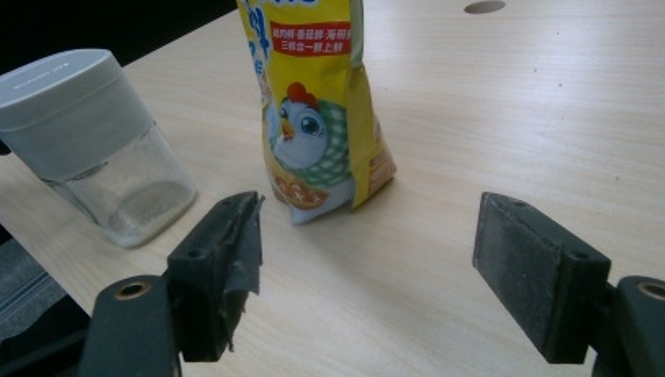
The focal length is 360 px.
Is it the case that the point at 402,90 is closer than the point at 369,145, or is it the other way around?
the point at 369,145

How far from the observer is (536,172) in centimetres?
21.9

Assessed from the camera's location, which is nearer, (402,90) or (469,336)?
(469,336)

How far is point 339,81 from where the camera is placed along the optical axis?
148 mm

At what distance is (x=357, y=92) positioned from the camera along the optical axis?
0.155m

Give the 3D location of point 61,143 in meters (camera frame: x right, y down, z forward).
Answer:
(-0.149, -0.025, 0.195)

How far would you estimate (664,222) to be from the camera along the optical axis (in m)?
0.175

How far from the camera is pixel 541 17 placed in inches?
15.05

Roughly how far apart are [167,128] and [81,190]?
0.200m

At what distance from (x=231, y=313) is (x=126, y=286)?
0.85 inches

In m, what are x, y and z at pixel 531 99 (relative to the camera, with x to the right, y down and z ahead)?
(0.157, -0.070, 0.278)

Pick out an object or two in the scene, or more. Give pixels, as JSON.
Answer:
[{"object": "clear container", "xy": [123, 194]}]

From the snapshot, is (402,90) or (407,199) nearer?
(407,199)

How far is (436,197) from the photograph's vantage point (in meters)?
0.225

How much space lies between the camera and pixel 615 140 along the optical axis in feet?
0.735

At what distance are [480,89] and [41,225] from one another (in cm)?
40.3

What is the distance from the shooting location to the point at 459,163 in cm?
24.3

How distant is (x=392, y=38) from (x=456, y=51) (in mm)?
95
